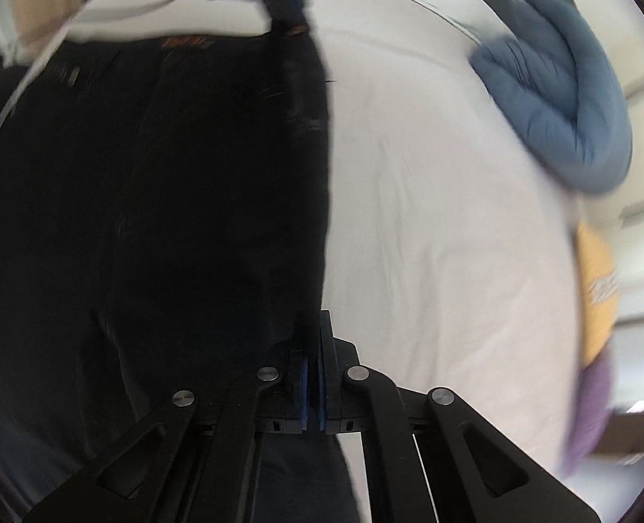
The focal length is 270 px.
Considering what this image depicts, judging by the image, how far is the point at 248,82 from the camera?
0.682ft

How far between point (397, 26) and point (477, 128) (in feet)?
0.878

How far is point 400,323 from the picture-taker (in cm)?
24.4

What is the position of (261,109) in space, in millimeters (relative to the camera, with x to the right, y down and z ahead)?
(-50, -128, 204)

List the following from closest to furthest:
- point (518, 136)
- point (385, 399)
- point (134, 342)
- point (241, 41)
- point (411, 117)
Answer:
point (385, 399), point (134, 342), point (241, 41), point (411, 117), point (518, 136)

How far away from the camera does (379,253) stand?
0.813 feet

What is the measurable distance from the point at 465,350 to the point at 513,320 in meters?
0.126

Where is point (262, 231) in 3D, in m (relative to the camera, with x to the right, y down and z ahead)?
(-0.042, -0.021, 0.189)

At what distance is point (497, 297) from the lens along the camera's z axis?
0.310m

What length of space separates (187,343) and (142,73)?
0.261 m

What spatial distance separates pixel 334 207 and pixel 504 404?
35.8 cm

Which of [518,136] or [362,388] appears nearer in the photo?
[362,388]

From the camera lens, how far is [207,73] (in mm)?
202

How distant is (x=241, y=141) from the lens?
19.7cm

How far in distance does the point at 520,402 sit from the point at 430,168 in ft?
1.254

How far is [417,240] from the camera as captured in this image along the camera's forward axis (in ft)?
0.882

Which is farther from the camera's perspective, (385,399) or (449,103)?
(449,103)

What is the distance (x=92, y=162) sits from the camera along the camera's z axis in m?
0.159

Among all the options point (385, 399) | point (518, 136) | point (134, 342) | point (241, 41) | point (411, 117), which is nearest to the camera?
point (385, 399)

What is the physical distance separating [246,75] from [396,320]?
27.0 centimetres

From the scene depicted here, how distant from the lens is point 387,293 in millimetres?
244

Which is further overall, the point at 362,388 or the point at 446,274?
the point at 446,274

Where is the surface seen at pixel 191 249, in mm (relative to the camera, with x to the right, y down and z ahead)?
(-90, -8, 176)
